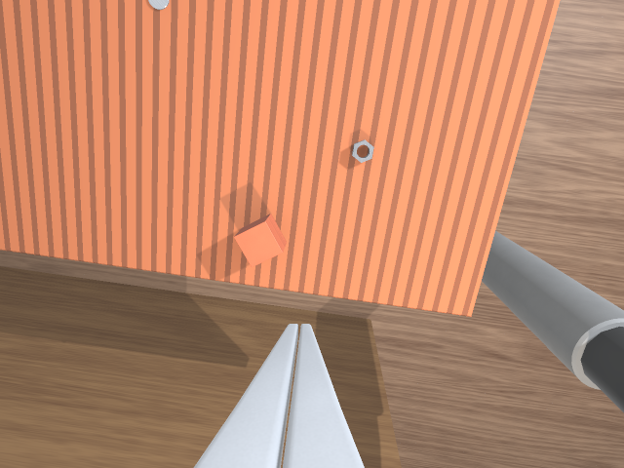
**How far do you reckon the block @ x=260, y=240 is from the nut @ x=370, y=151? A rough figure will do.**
A straight line from the block @ x=260, y=240 to the nut @ x=370, y=151 would be 138 millimeters long.

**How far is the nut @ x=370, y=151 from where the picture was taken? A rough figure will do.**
Relative to the camera, the nut @ x=370, y=151 sits at a depth of 361 millimeters.

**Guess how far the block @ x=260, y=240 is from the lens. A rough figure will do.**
From the viewpoint of this photo, the block @ x=260, y=240 is 365 millimeters away.

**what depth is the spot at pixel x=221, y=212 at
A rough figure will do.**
The spot at pixel x=221, y=212 appears at a camera distance of 397 millimeters.

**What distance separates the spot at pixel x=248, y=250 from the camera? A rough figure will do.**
Seen from the camera, the spot at pixel x=248, y=250 lies at a depth of 368 millimeters.

